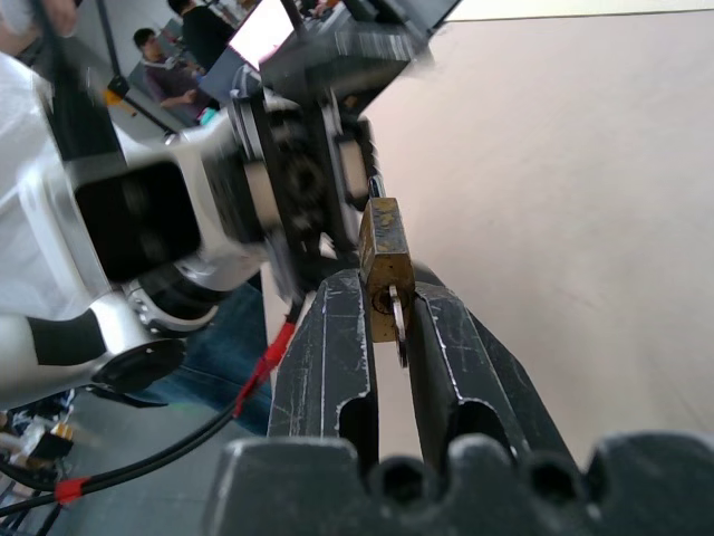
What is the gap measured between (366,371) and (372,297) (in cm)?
3.3

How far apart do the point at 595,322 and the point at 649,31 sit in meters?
0.229

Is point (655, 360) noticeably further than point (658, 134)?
No

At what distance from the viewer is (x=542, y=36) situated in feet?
1.358

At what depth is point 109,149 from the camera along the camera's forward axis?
0.133 meters

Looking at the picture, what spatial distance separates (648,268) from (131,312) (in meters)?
0.313

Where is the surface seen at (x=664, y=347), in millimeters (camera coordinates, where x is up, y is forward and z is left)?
(-34, 183, -132)

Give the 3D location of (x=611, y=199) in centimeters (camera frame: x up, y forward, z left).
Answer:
(3.8, 24.4, -14.7)

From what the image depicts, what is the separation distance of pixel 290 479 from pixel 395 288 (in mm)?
49

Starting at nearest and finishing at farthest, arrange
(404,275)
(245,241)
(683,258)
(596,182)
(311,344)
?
(311,344) → (404,275) → (245,241) → (683,258) → (596,182)

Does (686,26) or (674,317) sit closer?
(674,317)

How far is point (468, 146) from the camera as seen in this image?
0.396 metres

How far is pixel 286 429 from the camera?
0.061 meters

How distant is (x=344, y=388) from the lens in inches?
2.38

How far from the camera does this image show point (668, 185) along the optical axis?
222mm

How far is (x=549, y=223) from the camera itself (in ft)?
0.880

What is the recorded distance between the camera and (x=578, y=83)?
32.9 centimetres

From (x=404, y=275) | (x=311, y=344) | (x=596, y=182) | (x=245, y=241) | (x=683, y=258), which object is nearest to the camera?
(x=311, y=344)

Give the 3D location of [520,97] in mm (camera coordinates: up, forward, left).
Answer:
(147, 378, -147)

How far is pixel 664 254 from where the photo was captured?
0.204m

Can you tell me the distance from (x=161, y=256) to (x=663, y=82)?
0.302 metres
